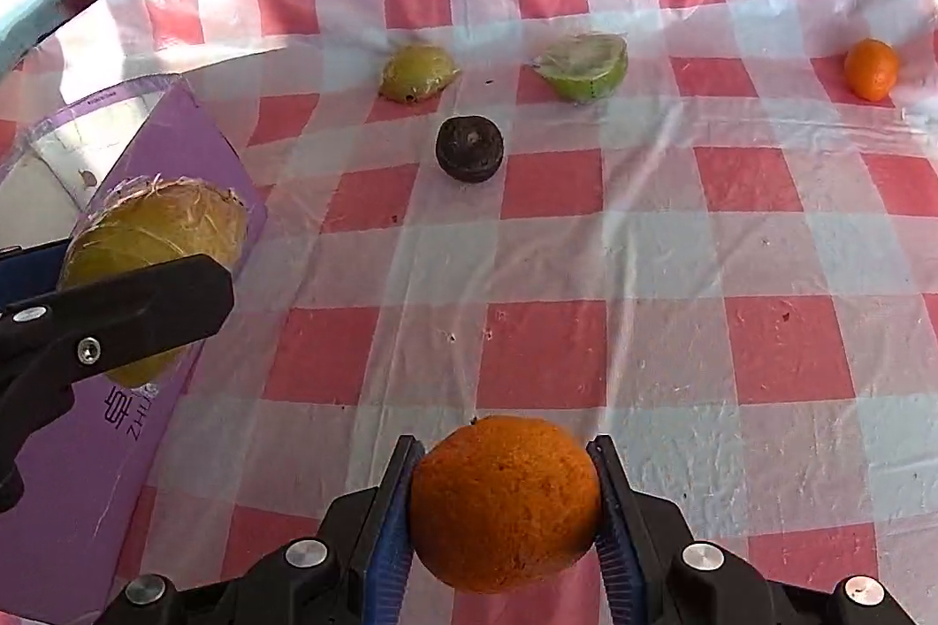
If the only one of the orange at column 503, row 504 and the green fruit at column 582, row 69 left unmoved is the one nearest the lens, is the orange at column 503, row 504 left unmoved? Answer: Yes
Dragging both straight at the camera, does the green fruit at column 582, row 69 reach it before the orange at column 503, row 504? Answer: No
